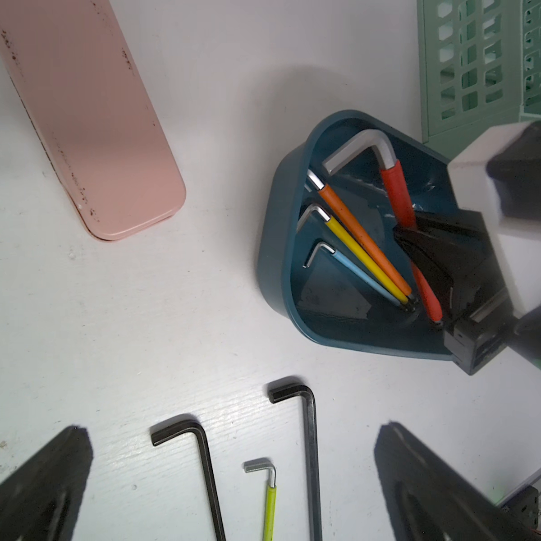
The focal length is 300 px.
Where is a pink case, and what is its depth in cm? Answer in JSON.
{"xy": [61, 43], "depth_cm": 17.8}
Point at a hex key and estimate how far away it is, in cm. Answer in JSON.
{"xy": [187, 425], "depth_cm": 24.6}
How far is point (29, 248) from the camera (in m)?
0.201
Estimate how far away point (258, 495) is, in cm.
28.3
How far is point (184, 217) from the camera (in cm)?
24.1
